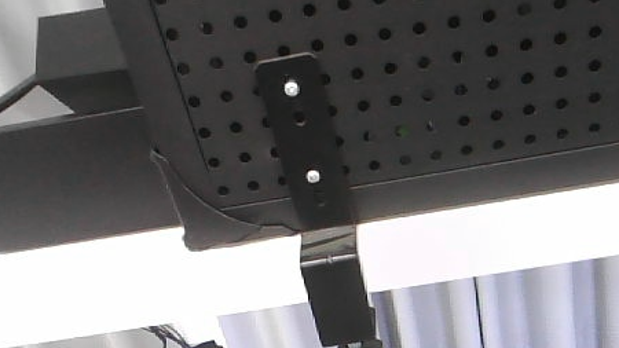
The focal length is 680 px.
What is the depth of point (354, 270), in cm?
34.6
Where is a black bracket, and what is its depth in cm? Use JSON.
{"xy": [289, 80], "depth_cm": 32.1}
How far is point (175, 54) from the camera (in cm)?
31.7
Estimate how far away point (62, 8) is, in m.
0.996
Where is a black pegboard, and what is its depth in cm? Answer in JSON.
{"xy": [464, 59], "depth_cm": 32.0}
